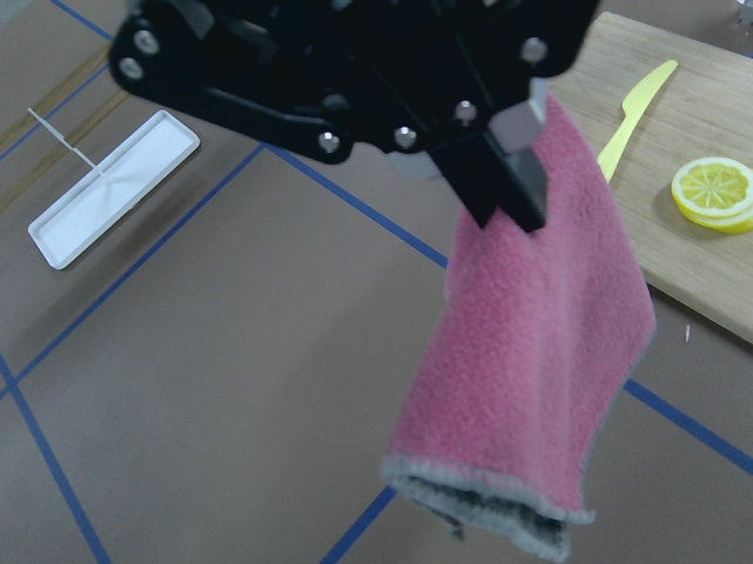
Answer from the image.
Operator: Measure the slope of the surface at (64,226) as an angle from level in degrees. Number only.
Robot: 0
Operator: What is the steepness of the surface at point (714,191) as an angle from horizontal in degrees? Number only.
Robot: 2
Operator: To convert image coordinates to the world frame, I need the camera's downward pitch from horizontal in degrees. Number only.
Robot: 56
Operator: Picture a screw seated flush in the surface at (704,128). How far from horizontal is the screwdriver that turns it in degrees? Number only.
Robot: 88
